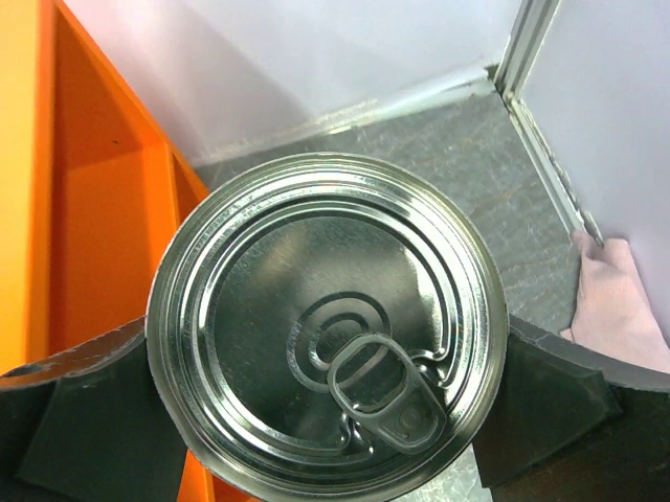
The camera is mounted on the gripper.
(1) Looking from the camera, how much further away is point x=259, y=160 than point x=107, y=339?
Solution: 19.8 in.
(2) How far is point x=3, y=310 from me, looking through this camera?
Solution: 6.4 in.
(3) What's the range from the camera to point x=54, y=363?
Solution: 3.2 in.
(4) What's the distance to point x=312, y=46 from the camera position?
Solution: 19.0 in.
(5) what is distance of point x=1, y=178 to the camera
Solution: 7.4 in.
